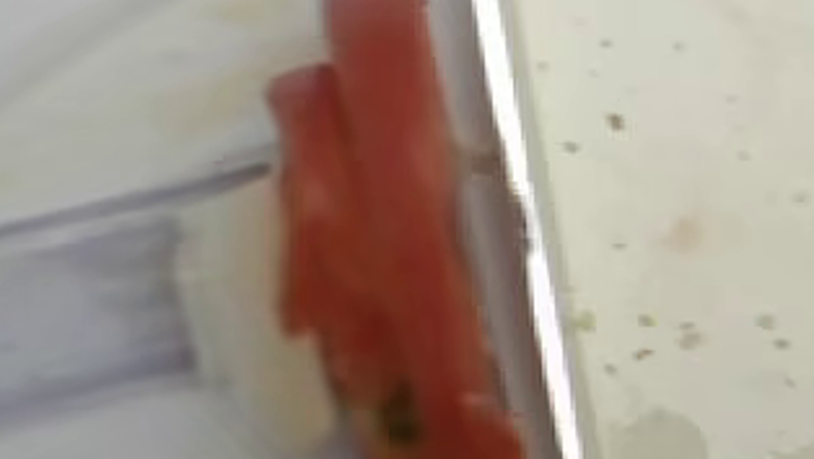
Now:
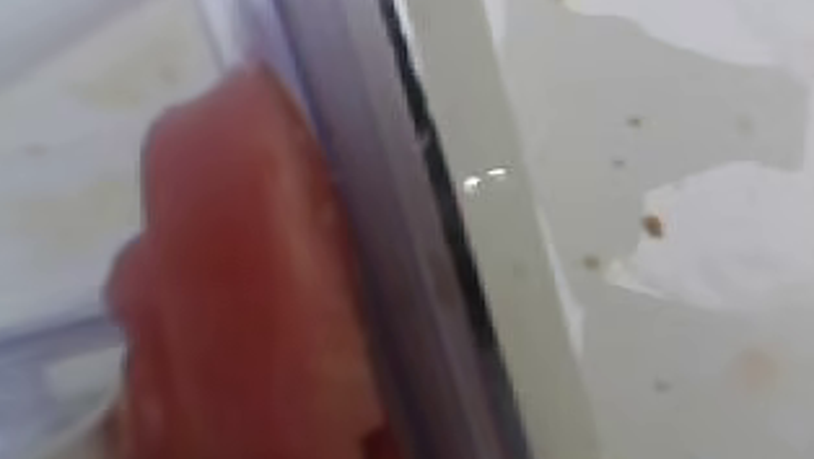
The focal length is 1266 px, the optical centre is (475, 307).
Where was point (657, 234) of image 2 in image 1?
[618, 128]
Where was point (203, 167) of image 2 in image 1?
out of view
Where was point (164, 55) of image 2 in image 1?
out of view
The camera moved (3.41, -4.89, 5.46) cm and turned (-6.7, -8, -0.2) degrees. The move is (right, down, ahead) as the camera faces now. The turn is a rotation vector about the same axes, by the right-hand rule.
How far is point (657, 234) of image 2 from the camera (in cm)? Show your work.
Same point in image 1: (618, 128)
Lens distortion: small
Without the rotation = (618, 128) rotated by (6.7, 8, 0.2) degrees = (808, -33)
Disparity in y = -33 - 234 = -267 px
Pixels from centre = -33 - 307 = -340 px
Depth = (focal length · move down - pixels from centre · move ahead) / disparity = (1266 · (-4.89) - (-340) · 5.46) / (-267) = (-6190.74 - (-1856.4)) / (-267) = -4334.34 / (-267) = 16.2 cm
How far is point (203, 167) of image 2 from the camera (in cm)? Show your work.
Same point in image 1: out of view, so can't triangulate
Estimated depth ≈ 10.9 cm
